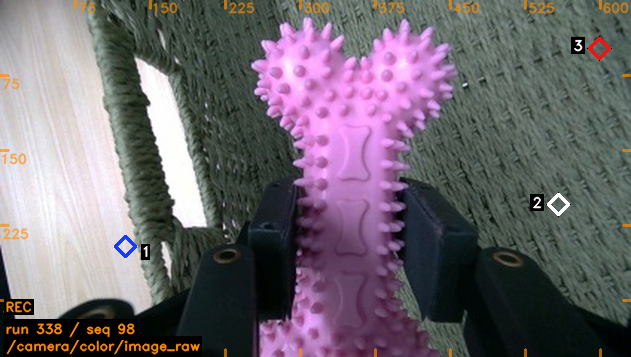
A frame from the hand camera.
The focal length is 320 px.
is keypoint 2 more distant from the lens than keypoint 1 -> No
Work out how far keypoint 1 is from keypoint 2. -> The distance is about 295 millimeters.
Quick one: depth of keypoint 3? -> 181 millimeters from the camera.
